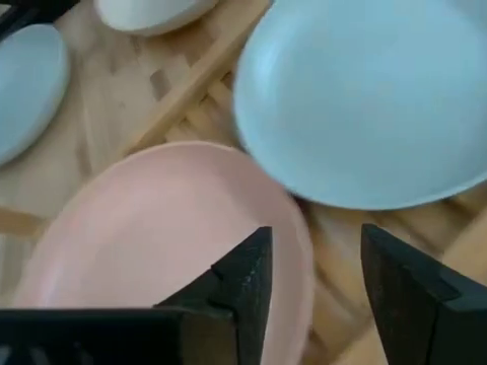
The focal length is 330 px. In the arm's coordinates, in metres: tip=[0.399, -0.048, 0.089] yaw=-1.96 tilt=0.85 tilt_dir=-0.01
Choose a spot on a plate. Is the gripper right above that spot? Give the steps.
Plate: at (403, 94)
Where the gripper would land: (365, 273)
Error right in the image ≈ 0.033 m
Error up in the image ≈ 0.105 m
Image right, in the arm's axes = (cos(yaw), sin(yaw)) = (cos(-1.96), sin(-1.96)) = (-0.379, -0.925)
Image up, in the arm's axes = (-sin(yaw), cos(yaw)) = (0.925, -0.379)
Move = error right × image right + error up × image up = 0.033 × (-0.379, -0.925) + 0.105 × (0.925, -0.379) = (0.085, -0.070) m
Target = tip + move = (0.399, -0.048) + (0.085, -0.070) = (0.484, -0.118) m
Length of the move = √(0.085² + (-0.070)²) = 0.110 m
Lined up (within 0.02 m)? 0.110 ≥ 0.02, so no
